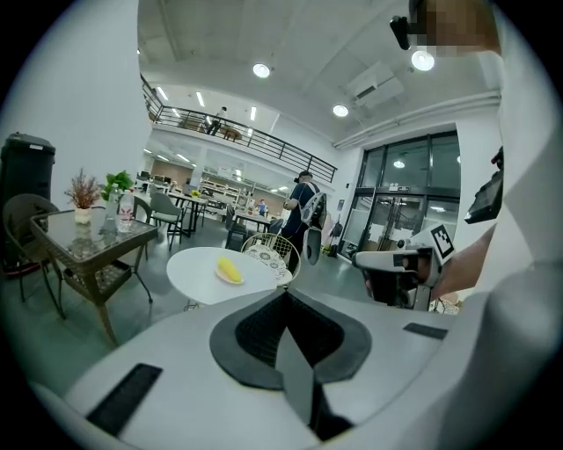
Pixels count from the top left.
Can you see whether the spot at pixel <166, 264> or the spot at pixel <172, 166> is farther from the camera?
spot at pixel <172, 166>
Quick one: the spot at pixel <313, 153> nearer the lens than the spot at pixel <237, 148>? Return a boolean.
false
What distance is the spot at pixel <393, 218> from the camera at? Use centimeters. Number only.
332
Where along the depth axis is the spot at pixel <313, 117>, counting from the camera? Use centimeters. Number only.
457
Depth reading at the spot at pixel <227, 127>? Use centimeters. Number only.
419
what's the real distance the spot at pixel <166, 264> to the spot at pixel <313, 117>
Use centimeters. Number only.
651
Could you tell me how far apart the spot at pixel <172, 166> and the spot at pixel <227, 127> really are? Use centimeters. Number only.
395
